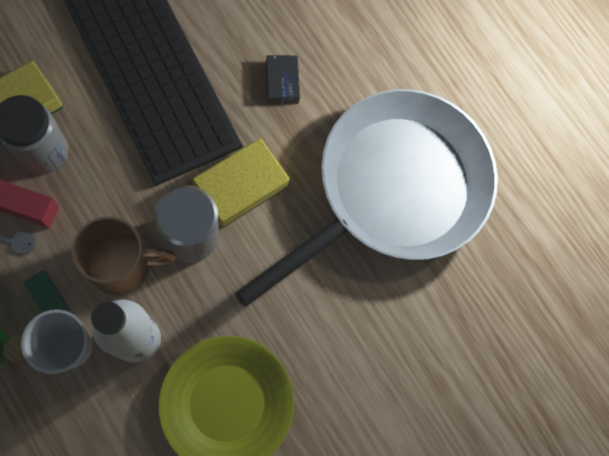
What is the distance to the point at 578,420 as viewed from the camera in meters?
0.91

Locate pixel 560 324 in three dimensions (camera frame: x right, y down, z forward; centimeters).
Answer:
(35.0, 13.2, 93.8)

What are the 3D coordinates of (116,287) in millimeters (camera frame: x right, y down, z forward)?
(-225, 71, 823)

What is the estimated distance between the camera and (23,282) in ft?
2.79

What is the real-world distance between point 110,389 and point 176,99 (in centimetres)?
39.1

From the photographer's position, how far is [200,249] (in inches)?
32.79

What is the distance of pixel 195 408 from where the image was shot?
2.796 ft

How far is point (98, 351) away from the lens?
33.83 inches

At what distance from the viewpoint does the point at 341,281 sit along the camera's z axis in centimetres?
91.7

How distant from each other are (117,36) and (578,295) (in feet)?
2.40

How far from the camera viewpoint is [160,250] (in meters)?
0.82

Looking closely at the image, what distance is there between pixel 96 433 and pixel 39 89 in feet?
1.46

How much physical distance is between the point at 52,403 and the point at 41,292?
13.6 centimetres

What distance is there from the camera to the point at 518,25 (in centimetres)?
104.6

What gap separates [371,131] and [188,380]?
42.0 cm

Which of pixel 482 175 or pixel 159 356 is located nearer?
pixel 159 356

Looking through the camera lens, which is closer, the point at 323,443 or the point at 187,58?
the point at 323,443

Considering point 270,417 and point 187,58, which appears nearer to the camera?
point 270,417

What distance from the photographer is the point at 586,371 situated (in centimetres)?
92.6

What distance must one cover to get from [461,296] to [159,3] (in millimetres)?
586

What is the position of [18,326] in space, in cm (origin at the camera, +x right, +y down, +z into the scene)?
(-35.6, 12.3, 85.5)
